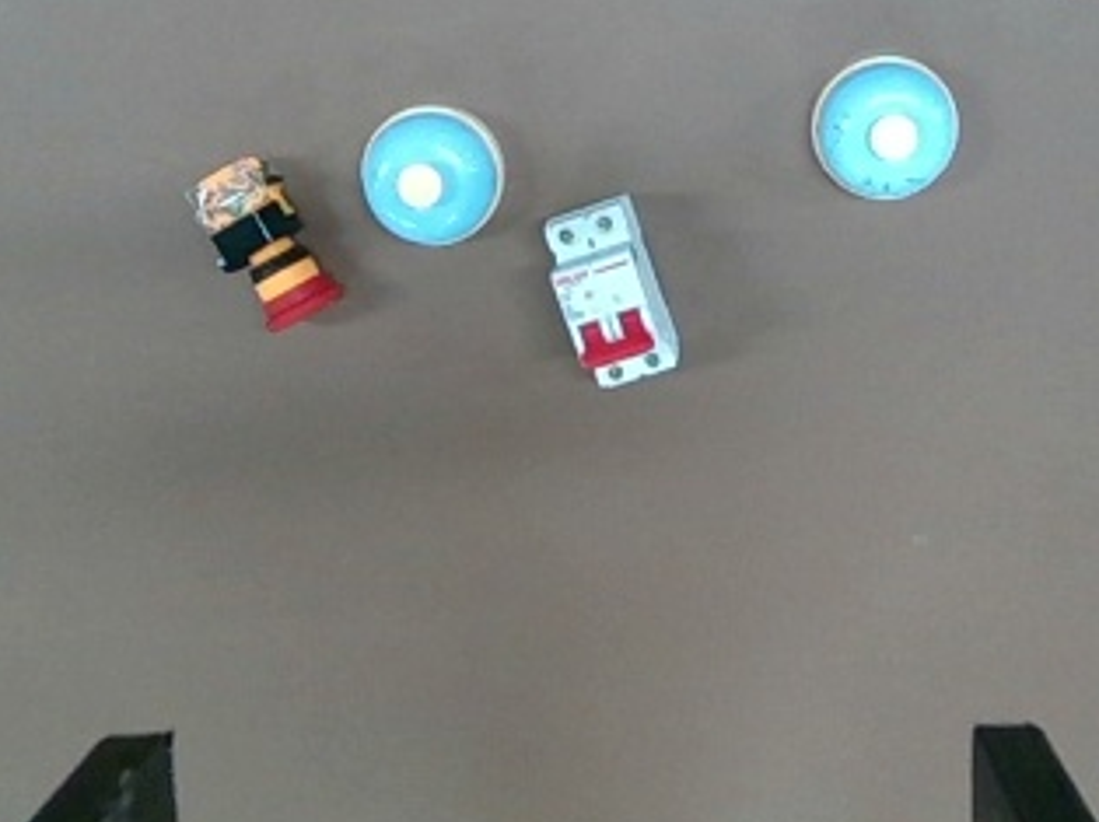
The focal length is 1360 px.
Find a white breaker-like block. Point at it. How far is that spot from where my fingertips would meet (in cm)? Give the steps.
Where the fingertips would meet: pixel (572, 753), depth ≈ 16.4 cm
White breaker-like block: pixel (603, 274), depth ≈ 56.8 cm
Forward = object depth - fingertip depth = 56.8 - 16.4 = 40.4 cm
Right of the fingertips ≈ -1.3 cm
Down from the fingertips ≈ -5.4 cm
Total distance = sqrt(forward^2 + right^2 + down^2) = sqrt(40.4^2 + (-1.3)^2 + (-5.4)^2) = 40.8 cm
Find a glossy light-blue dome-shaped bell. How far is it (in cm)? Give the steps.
Position in the image: (432, 169)
Edge pixels: (362, 174), (502, 174)
Size in the image = 502 - 362 = 140 px
Actual size ≈ 6.1 cm
Distance = focal length * actual size / size in the image = 1360 * 6.1 / 140 = 59.3 cm
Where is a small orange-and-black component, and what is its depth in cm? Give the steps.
Position in the image: (246, 211)
Edge pixels: (220, 168), (303, 318)
Size in the image = sqrt((303 - 220)^2 + (318 - 168)^2) = 171 px
Actual size ≈ 7.6 cm
Distance = focal length * actual size / size in the image = 1360 * 7.6 / 171 = 60.4 cm
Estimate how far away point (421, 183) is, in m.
0.585
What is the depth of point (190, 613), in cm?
67.8
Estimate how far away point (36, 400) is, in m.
0.659
